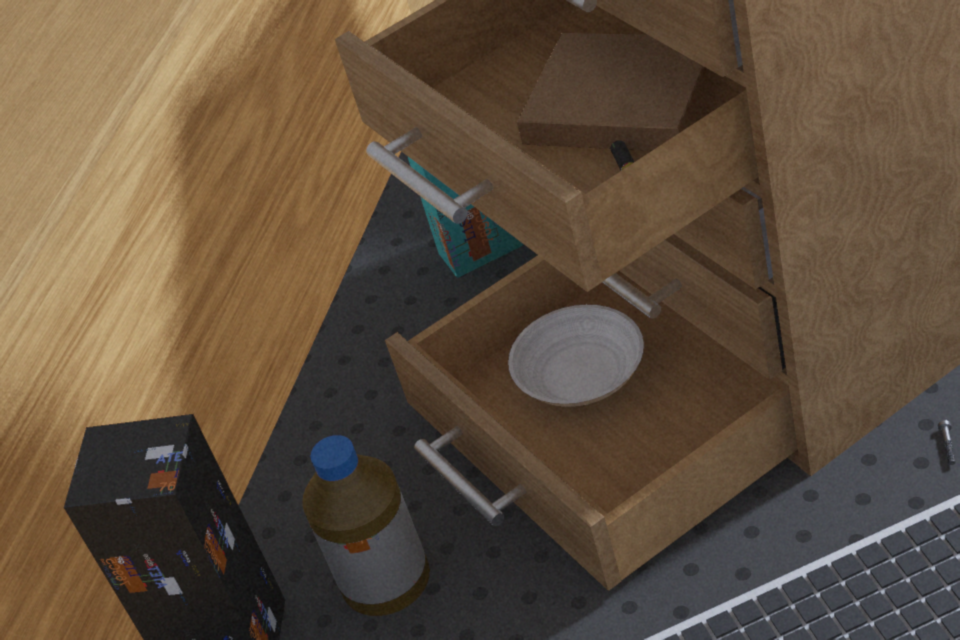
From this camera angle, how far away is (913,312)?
1.22 meters

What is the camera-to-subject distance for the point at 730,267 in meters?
1.14

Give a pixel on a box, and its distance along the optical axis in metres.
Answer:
[171,533], 1.108 metres

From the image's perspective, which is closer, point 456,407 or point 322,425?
point 456,407

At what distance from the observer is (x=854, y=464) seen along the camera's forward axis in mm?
1243

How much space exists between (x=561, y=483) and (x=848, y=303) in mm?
232

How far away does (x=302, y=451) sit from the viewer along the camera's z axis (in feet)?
4.52

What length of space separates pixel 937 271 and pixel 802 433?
14.9cm

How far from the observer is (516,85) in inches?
47.12

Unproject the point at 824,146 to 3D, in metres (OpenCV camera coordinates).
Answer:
(0.215, -0.108, 1.068)

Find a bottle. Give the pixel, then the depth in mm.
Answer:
(364, 529), 1175 mm

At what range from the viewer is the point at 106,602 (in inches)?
61.73

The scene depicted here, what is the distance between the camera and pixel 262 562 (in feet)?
4.03

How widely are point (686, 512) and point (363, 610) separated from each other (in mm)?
244

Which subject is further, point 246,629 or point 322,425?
point 322,425

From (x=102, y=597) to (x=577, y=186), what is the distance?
27.62 inches

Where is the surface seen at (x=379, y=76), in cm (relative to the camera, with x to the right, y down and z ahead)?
(-6.6, -16.0, 112.6)

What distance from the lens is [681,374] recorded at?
132.6cm

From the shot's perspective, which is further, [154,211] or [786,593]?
[154,211]
